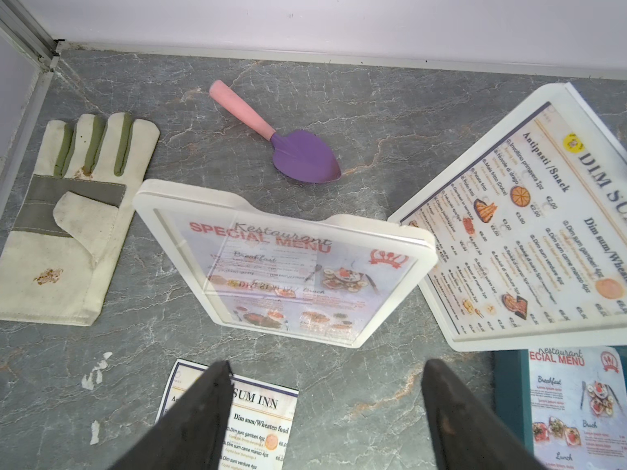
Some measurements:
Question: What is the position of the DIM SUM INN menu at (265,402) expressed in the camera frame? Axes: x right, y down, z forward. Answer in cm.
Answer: (-6.1, 18.6, 30.1)

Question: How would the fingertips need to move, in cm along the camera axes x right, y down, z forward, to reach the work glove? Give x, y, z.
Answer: (-31.2, -3.2, 24.0)

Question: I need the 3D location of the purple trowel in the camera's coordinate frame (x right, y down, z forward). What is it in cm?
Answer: (-2.5, -8.3, 38.7)

